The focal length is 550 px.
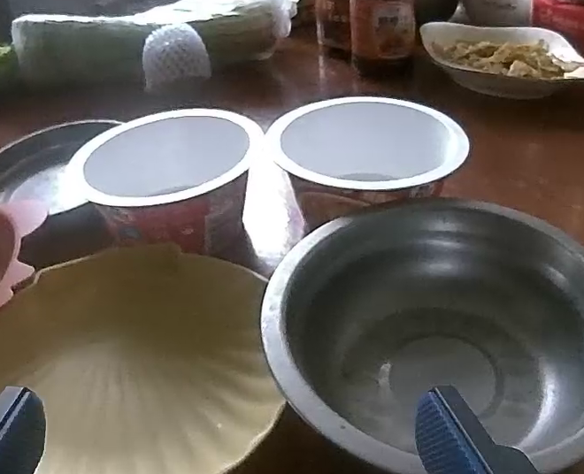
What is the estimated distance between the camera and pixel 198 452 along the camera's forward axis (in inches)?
7.46

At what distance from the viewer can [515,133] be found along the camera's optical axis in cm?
40.6

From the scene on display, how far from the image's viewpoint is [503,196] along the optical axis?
332mm

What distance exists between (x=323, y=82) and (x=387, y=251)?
0.30 m

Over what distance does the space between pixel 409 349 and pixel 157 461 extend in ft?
0.39

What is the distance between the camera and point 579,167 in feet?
1.18

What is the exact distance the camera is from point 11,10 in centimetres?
133.1

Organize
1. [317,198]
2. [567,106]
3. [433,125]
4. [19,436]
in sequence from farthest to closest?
1. [567,106]
2. [433,125]
3. [317,198]
4. [19,436]

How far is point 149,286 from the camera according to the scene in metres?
0.26

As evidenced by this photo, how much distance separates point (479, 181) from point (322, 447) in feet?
0.72

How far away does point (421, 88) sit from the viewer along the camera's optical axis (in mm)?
484

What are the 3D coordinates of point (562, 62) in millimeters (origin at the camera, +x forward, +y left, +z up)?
(472, -269, 170)

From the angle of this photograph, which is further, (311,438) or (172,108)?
(172,108)

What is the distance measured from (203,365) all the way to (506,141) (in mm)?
291

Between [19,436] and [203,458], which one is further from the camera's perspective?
[203,458]

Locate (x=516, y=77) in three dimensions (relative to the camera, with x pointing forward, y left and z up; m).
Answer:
(0.424, -0.192, 0.134)

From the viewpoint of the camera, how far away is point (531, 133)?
403 millimetres

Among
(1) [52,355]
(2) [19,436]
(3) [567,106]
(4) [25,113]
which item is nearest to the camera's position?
(2) [19,436]

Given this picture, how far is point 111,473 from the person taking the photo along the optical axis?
7.21 inches

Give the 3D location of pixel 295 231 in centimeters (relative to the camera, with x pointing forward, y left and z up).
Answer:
(31.6, -0.2, 0.3)

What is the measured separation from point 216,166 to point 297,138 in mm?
55

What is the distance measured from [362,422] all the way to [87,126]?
0.32 meters
